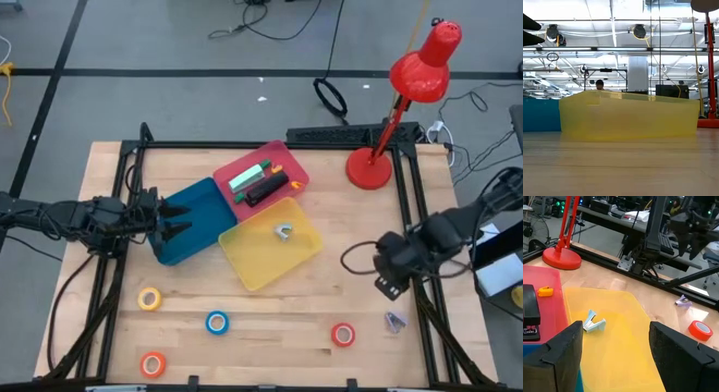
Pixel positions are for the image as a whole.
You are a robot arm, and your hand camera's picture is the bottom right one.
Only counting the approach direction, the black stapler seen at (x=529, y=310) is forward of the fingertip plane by 21 centimeters.
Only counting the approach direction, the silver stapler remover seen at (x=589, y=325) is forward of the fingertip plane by 26 centimeters.
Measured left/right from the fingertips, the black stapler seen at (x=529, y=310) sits 14 centimeters to the left.
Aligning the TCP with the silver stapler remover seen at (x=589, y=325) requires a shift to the left.
